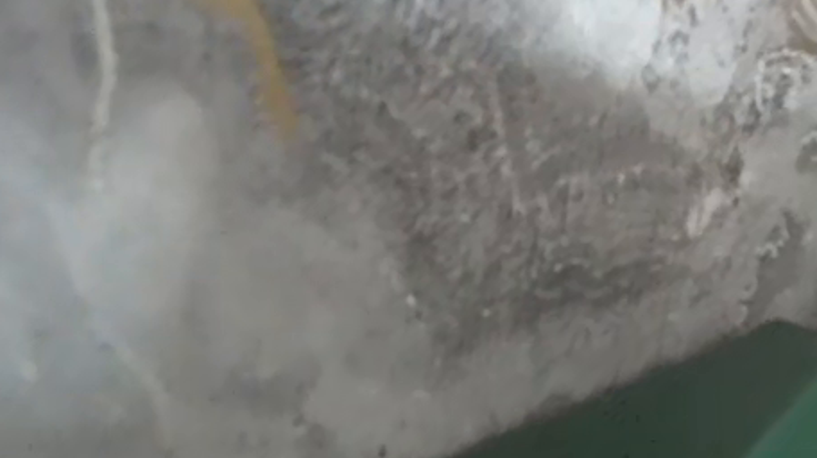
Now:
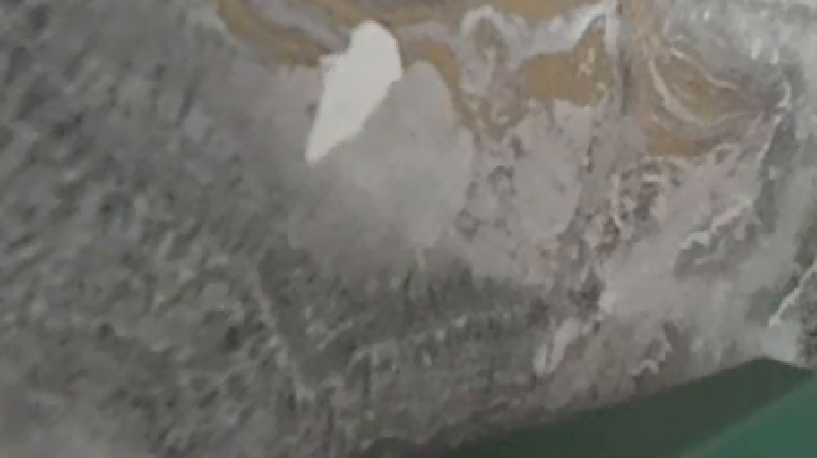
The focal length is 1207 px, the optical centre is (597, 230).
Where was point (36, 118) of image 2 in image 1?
out of view
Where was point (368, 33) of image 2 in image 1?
out of view
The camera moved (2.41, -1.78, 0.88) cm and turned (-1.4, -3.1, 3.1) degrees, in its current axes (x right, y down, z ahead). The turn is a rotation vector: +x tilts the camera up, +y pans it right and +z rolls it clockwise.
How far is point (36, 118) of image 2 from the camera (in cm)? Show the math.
Same point in image 1: out of view, so can't triangulate
Estimated depth ≈ 8.4 cm
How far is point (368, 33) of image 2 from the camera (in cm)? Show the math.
Same point in image 1: out of view, so can't triangulate
Estimated depth ≈ 10.5 cm
